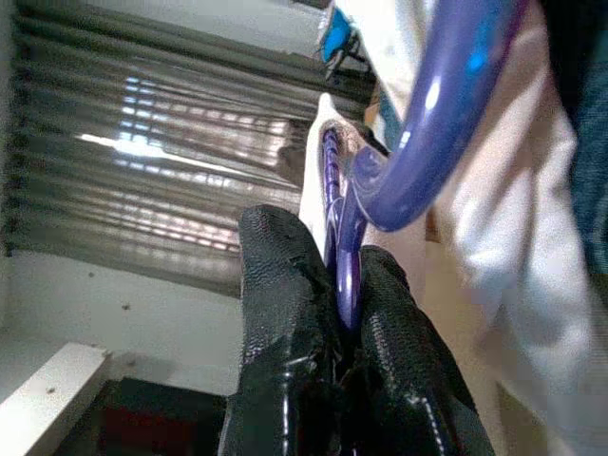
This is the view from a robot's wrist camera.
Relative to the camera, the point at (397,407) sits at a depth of 0.05 metres.
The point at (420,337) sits 0.06 metres from the camera.
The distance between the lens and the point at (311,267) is 0.07 metres.
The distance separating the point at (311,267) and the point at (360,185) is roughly 0.02 metres.
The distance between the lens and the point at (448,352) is 0.06 metres.
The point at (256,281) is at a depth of 0.07 metres.
